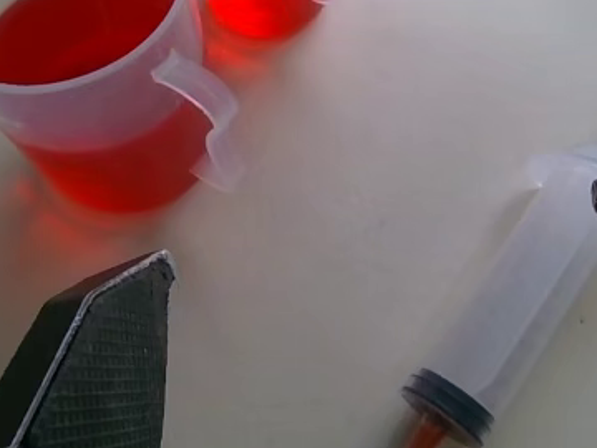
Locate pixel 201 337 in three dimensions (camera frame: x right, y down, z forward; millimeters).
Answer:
(-37, 44, 259)

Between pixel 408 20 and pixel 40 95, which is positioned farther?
pixel 408 20

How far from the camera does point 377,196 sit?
28.5cm

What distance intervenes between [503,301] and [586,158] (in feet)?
0.28

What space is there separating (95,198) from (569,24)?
245 millimetres

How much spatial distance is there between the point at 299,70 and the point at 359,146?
0.05 metres

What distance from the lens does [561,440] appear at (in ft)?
0.80

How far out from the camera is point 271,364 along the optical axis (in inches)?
10.08

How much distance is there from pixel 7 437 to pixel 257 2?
0.26 m

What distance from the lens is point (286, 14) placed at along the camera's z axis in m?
0.30

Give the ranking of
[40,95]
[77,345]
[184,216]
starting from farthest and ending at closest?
[184,216] → [40,95] → [77,345]

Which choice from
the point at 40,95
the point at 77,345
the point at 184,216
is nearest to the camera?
the point at 77,345

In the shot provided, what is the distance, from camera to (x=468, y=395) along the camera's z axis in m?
0.24

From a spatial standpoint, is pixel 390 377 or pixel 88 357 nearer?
pixel 88 357

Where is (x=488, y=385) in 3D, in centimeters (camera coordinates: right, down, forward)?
(7.0, 6.0, 24.2)

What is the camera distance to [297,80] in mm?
305

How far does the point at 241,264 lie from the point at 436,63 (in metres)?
0.14

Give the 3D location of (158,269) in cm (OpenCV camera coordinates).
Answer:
(-2.1, 0.7, 10.2)

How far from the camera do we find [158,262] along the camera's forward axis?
0.10 m

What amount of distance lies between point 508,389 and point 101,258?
6.60 inches

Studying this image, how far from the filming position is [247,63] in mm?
308

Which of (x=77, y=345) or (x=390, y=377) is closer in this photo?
(x=77, y=345)

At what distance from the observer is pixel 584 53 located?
1.048 feet
